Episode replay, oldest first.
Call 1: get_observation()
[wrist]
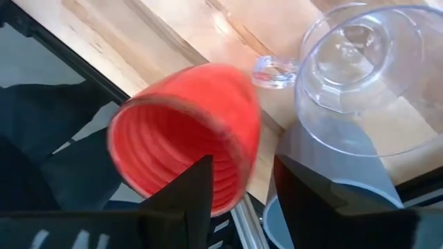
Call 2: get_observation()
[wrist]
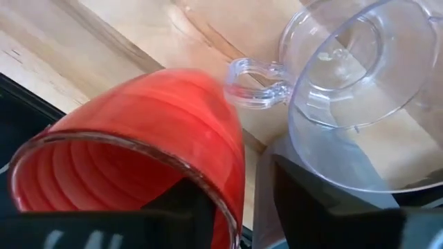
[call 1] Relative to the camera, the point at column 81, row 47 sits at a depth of 8.9 inches.
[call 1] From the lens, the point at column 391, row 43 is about 6.1 inches away.
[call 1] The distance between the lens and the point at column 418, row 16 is 5.7 inches.
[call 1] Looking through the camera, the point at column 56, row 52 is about 9.3 inches away.
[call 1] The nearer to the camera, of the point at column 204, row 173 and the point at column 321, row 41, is the point at column 204, row 173.
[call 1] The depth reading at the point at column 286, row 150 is 7.1 inches.
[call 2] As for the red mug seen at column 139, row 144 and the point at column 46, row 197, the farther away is the point at column 46, row 197.
